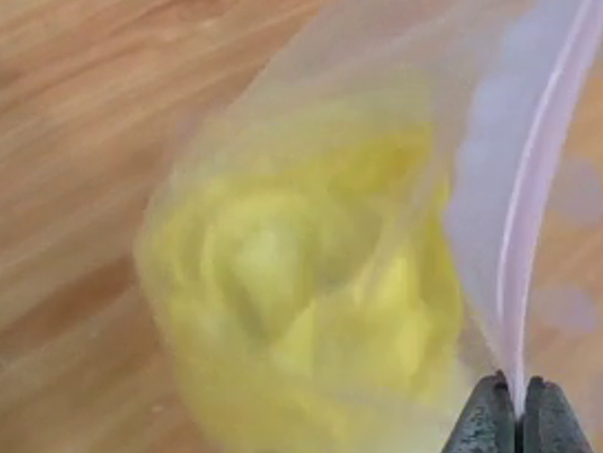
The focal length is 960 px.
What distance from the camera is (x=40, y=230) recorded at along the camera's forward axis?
439mm

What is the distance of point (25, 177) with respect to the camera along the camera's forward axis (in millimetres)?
445

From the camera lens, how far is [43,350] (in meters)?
0.421

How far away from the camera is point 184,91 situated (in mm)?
478

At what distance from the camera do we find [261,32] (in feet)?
1.638

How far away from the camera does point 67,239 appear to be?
1.441ft

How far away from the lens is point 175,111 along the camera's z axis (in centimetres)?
47.3

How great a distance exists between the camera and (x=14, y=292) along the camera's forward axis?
1.400ft

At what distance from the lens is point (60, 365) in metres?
0.420
